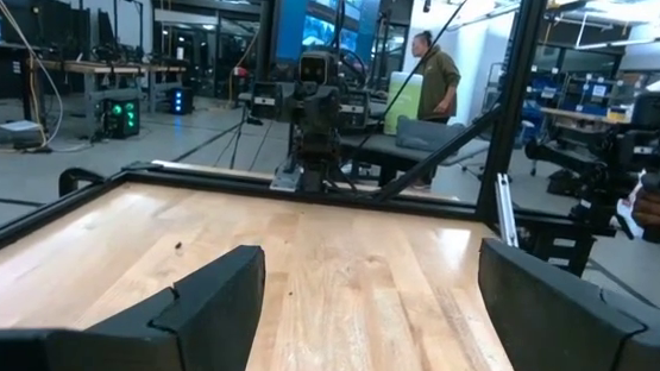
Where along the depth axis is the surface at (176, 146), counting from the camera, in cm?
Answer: 405.0 cm
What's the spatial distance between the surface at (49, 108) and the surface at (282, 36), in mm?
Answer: 4288 mm
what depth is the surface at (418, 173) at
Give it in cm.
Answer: 75.0 cm
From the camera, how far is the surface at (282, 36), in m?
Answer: 1.156 m
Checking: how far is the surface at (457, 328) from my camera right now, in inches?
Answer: 16.5 in
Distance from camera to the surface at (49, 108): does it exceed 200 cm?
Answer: Yes
